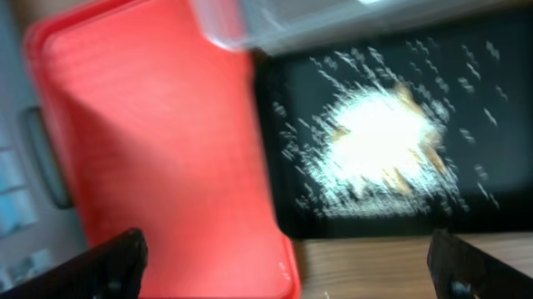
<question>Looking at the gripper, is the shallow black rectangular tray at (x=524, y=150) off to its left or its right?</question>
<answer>right</answer>
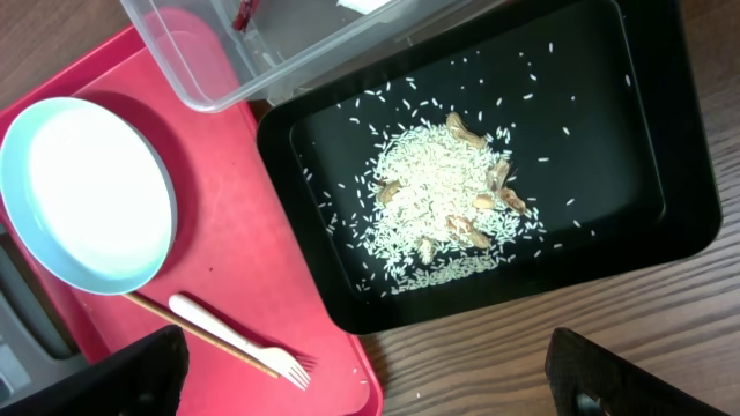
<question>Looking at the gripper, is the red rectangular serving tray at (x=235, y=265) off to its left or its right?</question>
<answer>left</answer>
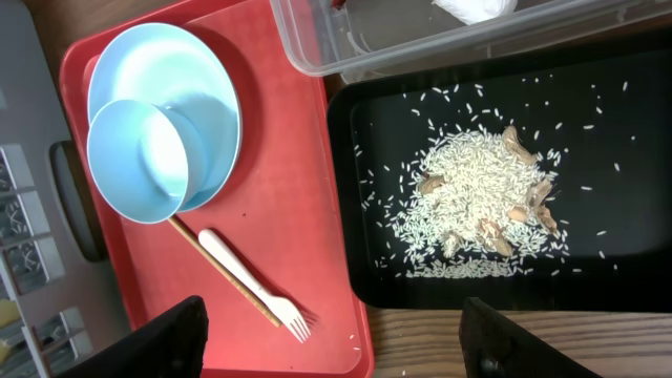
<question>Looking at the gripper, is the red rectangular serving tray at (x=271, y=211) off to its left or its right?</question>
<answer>left</answer>
